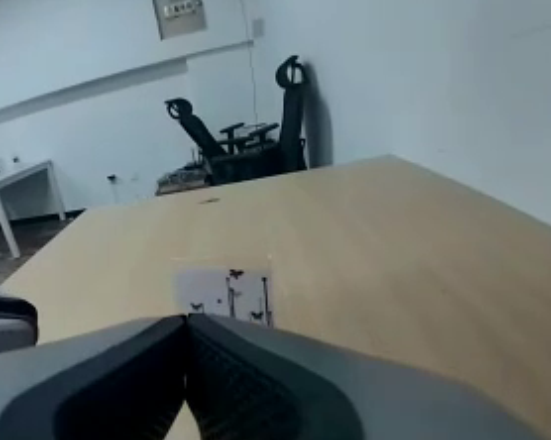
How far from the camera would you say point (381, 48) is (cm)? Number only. 81
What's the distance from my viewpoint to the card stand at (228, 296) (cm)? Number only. 26
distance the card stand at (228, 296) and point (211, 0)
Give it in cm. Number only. 289
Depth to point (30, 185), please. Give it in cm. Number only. 267
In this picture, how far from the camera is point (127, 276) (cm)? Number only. 49
